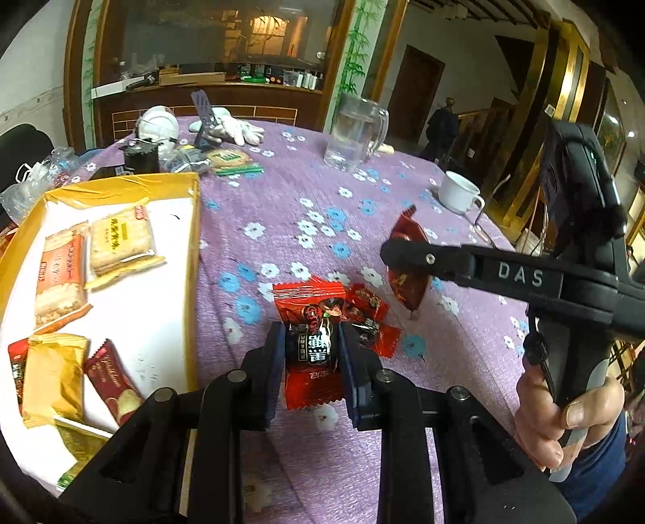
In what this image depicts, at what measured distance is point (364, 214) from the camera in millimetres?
352

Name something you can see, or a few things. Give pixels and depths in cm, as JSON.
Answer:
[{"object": "purple floral-cloth table", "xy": [315, 210], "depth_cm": 33.0}]

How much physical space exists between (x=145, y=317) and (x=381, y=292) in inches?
8.65

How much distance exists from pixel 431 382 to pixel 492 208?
235.0 cm

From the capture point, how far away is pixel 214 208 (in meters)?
0.263

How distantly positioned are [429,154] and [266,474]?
3540mm

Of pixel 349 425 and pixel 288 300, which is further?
pixel 349 425

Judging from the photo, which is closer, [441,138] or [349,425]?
[349,425]

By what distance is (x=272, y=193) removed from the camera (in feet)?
1.077

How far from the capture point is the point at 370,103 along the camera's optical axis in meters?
0.377

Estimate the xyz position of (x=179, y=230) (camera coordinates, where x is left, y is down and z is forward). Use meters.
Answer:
(0.137, -0.035, 0.234)

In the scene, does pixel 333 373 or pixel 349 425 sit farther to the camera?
pixel 349 425

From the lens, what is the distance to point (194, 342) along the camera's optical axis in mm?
147

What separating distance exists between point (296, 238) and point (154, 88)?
1156 mm

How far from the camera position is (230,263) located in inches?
7.90

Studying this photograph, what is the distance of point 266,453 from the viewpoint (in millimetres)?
118

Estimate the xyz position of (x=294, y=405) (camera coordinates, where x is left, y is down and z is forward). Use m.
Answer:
(0.007, 0.064, 0.100)

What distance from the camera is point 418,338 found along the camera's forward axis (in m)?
0.211
